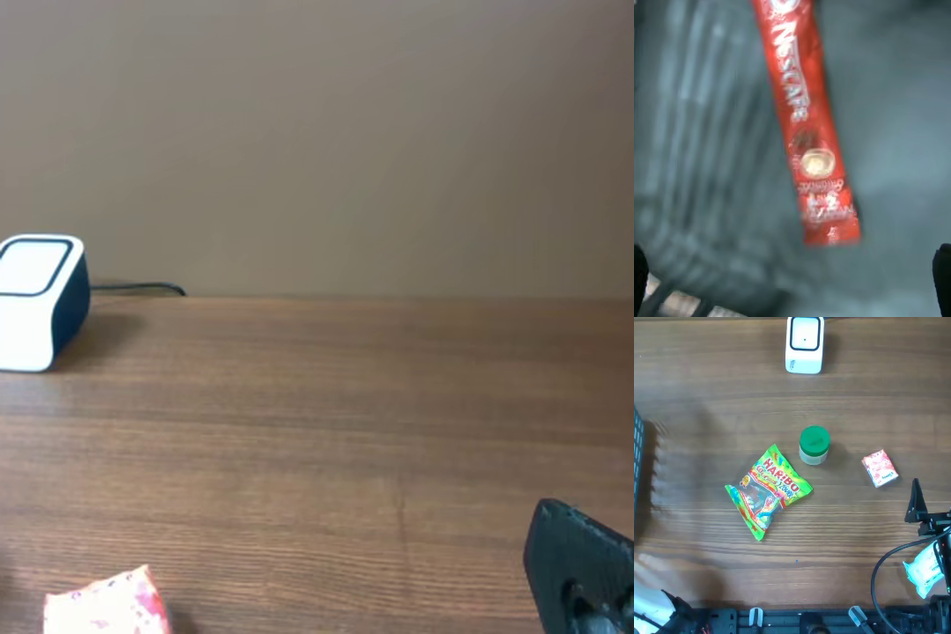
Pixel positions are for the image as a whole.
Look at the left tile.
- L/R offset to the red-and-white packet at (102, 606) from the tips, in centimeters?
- left: 6.8 cm
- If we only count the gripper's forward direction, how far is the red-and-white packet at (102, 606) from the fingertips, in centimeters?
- about 10.5 cm
